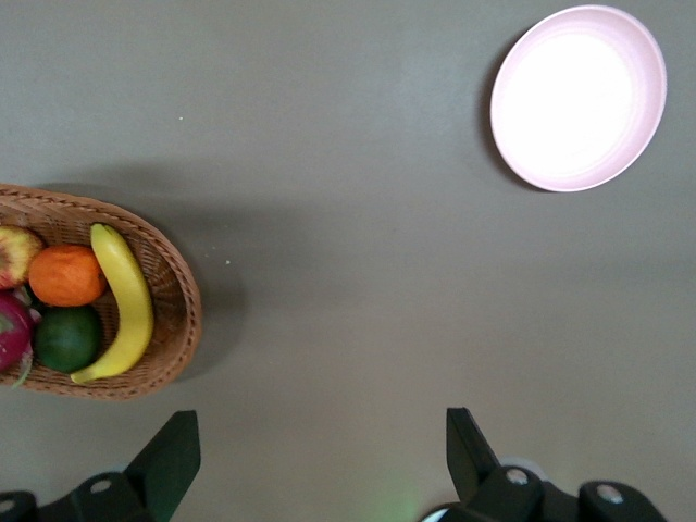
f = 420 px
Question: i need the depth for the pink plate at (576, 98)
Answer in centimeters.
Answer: 48.2

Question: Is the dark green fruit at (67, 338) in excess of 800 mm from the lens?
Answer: No.

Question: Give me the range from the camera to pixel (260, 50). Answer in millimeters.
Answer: 470

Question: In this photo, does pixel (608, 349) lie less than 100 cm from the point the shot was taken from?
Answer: Yes.

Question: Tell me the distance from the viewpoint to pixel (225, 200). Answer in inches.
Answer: 20.2

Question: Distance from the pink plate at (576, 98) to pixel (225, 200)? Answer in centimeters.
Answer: 43.0

